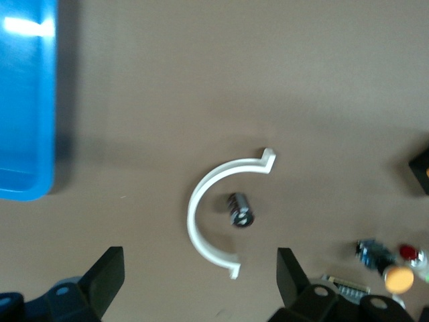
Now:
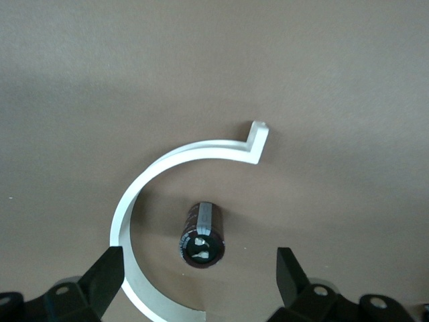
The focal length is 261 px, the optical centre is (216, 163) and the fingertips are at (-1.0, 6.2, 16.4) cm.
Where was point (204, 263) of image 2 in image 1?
[240, 226]
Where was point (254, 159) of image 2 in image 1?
[267, 170]
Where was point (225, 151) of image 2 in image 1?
[251, 167]
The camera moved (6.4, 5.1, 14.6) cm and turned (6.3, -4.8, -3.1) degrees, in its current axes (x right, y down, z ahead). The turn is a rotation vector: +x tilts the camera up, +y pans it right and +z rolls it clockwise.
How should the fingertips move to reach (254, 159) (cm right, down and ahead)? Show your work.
Match in image 1: (267, 170)
Lens distortion: small
Corrected for the turn = (267, 170) rotated by (-6.3, 4.8, 3.1) degrees = (290, 203)
Parallax in y = 203 - 159 = 44 px
Pixels from centre = 203 - 163 = 40 px
Depth = (focal length * move down - pixels from centre * move ahead) / parallax = (261 * 5.1 - 40 * 14.6) / 44 = (1331.1 - 584) / 44 = 747.1 / 44 = 17.0 cm
Right of the camera = (x - centre x) * depth / focal length = (254 - 216) * 17.0 / 261 = 2.5 cm
Down from the camera = (y - centre y) * depth / focal length = (159 - 163) * 17.0 / 261 = -0.3 cm
From the fingertips = (right, down, depth) - fingertips = (2.5, -0.3, 17.0) - (-1.0, 6.2, 16.4) = (3.5, -6.5, 0.6) cm
Between the fingers? no
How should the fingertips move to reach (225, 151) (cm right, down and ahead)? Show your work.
Match in image 1: (251, 167)
Lens distortion: small
Corrected for the turn = (251, 167) rotated by (-6.3, 4.8, 3.1) degrees = (273, 199)
Parallax in x = 273 - 225 = 48 px
Pixels from centre = 273 - 216 = 57 px
Depth = (focal length * move right - pixels from centre * move ahead) / parallax = (261 * 6.4 - 57 * 14.6) / 48 = (1670.4 - 832.2) / 48 = 838.2 / 48 = 17.5 cm
Right of the camera = (x - centre x) * depth / focal length = (225 - 216) * 17.5 / 261 = 0.6 cm
Down from the camera = (y - centre y) * depth / focal length = (151 - 163) * 17.5 / 261 = -0.8 cm
From the fingertips = (right, down, depth) - fingertips = (0.6, -0.8, 17.5) - (-1.0, 6.2, 16.4) = (1.6, -7.0, 1.1) cm
Between the fingers? no
